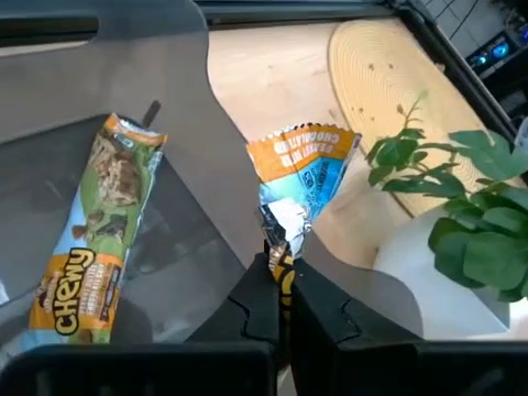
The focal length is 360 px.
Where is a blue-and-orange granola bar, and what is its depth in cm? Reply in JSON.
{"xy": [300, 174], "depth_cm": 10.0}
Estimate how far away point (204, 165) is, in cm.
20.4
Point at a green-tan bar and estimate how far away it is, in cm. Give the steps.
Location: (95, 244)
Opposite edges: (65, 228), (131, 247)
Apparent size = sqrt((131 - 65)^2 + (247 - 228)^2) = 69 px
True size: about 3.1 cm
Depth = focal length * true size / apparent size = 360 * 3.1 / 69 = 16.2 cm
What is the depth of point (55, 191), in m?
0.180
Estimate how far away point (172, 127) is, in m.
0.209
